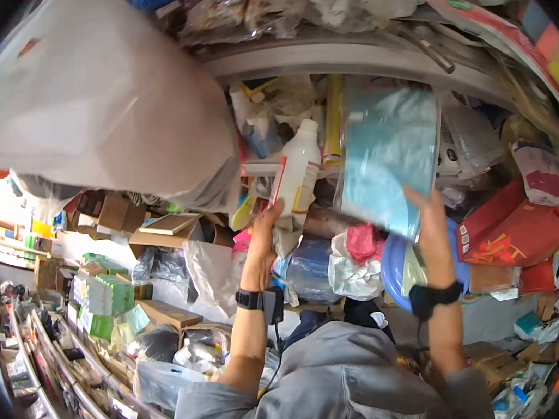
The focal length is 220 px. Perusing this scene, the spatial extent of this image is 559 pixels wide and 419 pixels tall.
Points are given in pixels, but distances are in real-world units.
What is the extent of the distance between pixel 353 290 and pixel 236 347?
0.58 metres

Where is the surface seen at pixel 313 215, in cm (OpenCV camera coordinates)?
(13.9, 2.4, 88.9)

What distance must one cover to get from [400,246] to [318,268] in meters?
0.42

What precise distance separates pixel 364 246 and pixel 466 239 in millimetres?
377

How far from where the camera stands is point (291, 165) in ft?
1.14

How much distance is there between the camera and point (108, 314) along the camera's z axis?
44.85 inches

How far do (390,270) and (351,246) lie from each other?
18.2cm

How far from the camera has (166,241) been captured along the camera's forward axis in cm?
88.7

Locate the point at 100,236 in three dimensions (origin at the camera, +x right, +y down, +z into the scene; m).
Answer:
(-1.969, 0.277, 1.766)

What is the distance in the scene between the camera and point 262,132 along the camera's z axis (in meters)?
0.48

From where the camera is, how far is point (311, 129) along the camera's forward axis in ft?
1.15

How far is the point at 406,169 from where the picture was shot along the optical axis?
0.29 m

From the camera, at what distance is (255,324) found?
35.9 cm

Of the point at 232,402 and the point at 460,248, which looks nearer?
the point at 232,402

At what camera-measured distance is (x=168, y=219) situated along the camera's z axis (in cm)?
108.8

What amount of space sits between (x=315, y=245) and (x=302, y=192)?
2.306 ft

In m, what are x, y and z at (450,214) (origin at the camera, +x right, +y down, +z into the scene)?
(0.639, 0.013, 0.623)

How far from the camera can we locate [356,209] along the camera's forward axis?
1.235 ft

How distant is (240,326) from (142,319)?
150.7cm
